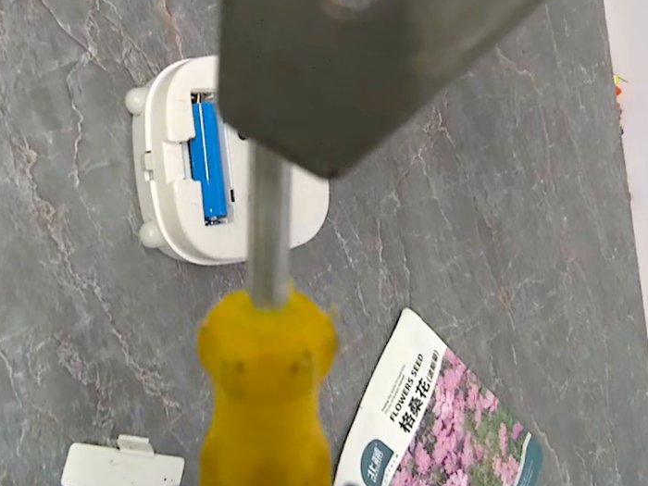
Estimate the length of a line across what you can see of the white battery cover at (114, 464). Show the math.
Physical size: about 5.6 cm
Edge pixels: (66, 460), (183, 471)
Apparent size = sqrt((183 - 66)^2 + (471 - 460)^2) = 118 px
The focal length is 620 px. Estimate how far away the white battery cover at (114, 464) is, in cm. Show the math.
Depth = focal length * physical size / apparent size = 620 * 5.6 / 118 = 29.4 cm
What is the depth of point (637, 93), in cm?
57.7
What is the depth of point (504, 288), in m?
0.454
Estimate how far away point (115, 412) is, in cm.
28.2
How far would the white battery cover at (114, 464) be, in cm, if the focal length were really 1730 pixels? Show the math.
Depth = focal length * physical size / apparent size = 1730 * 5.6 / 118 = 82.1 cm
